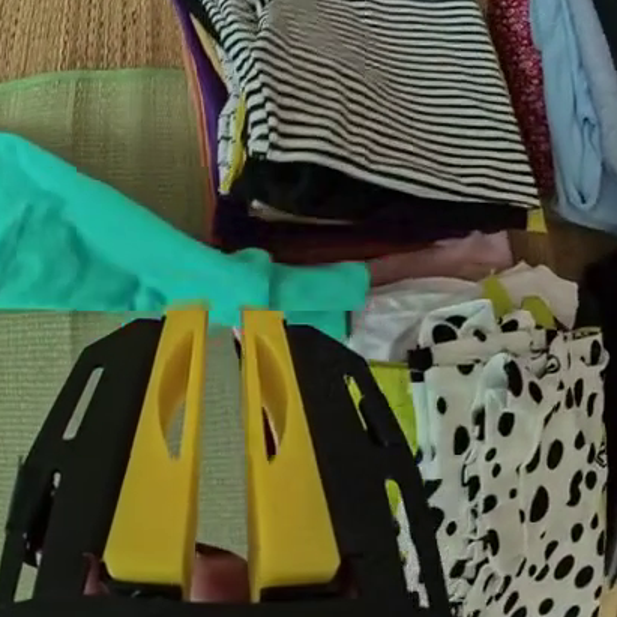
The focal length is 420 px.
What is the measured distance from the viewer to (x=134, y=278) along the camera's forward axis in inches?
18.07

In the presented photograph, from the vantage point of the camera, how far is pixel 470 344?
1.103 feet

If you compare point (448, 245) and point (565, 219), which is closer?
point (448, 245)

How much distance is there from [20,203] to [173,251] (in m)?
0.23

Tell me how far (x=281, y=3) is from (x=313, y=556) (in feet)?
1.39

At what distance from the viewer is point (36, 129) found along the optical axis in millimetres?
449

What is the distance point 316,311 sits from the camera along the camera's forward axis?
0.42m

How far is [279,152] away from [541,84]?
529 mm

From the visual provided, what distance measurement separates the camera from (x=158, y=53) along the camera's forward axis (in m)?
0.51

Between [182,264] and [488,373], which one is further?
[182,264]

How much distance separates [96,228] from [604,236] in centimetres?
77.8

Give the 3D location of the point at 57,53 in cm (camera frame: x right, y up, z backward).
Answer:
(-34.0, 37.3, -46.9)

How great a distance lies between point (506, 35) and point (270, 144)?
0.58m

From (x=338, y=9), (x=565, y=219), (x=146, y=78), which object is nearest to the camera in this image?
(x=338, y=9)

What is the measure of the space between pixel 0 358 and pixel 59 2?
545mm

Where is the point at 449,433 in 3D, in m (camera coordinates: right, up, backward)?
(0.109, -0.092, -0.308)

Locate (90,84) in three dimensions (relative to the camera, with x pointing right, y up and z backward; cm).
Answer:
(-28.2, 30.9, -47.6)

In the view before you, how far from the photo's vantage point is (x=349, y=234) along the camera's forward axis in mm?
457

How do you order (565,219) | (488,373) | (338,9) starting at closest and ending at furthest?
1. (488,373)
2. (338,9)
3. (565,219)

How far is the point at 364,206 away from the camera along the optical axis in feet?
1.22

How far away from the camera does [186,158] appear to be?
499mm

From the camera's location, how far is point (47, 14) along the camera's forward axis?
470 millimetres

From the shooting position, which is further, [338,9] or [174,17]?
[174,17]
